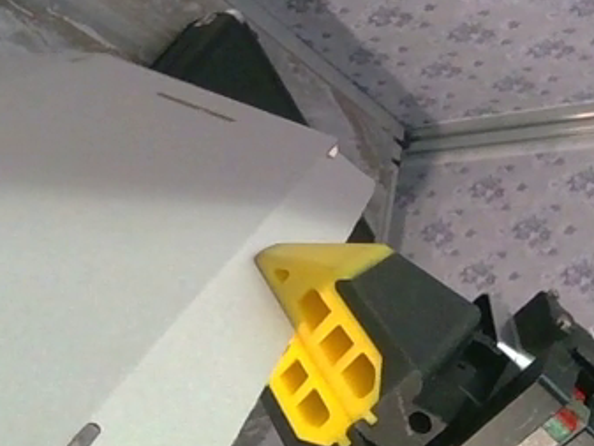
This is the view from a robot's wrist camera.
Question: distance camera the spot at (360, 111)
Report lengths in cm.
Answer: 86.8

Question: For this image, determine the depth of the spot at (497, 238). Report lengths in cm.
Answer: 87.0

Question: I want to know how far the spot at (497, 415) is from the spot at (497, 238). Report lengths in cm.
Answer: 74.1

Question: the depth at the spot at (497, 415), in cm?
Answer: 16.0

